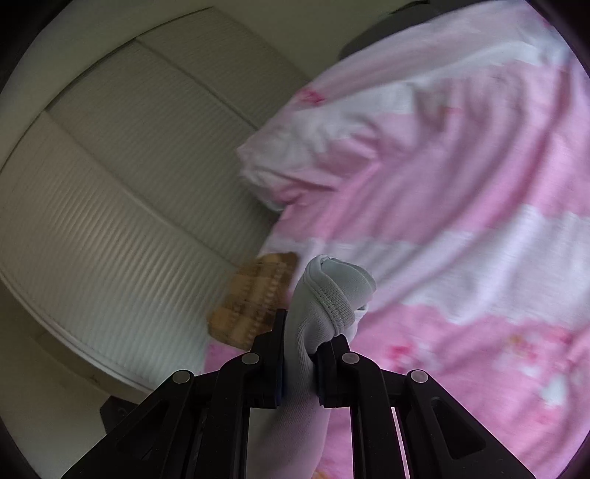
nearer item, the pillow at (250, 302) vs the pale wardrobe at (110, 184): The pillow.
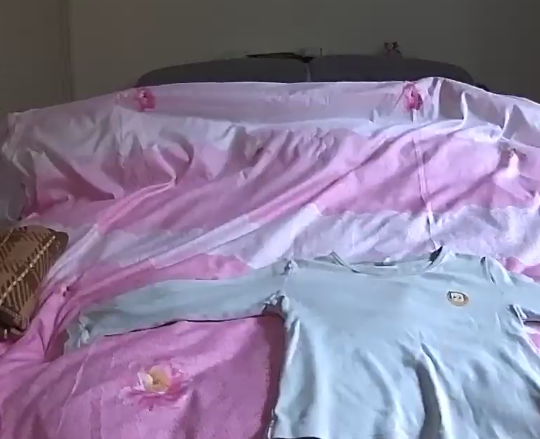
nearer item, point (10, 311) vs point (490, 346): Point (490, 346).
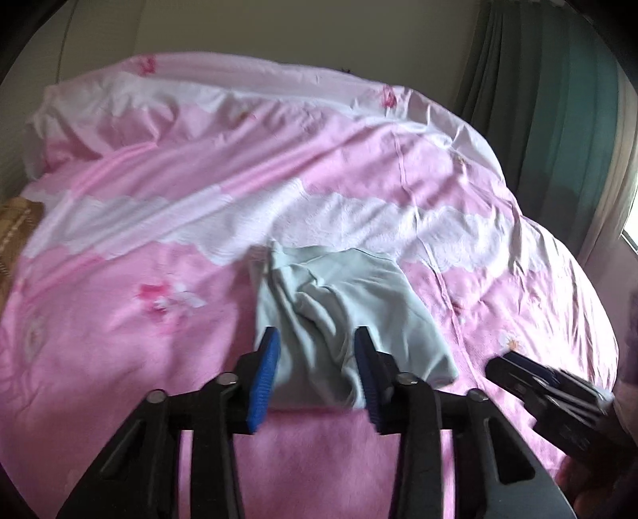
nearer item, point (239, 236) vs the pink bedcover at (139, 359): The pink bedcover at (139, 359).
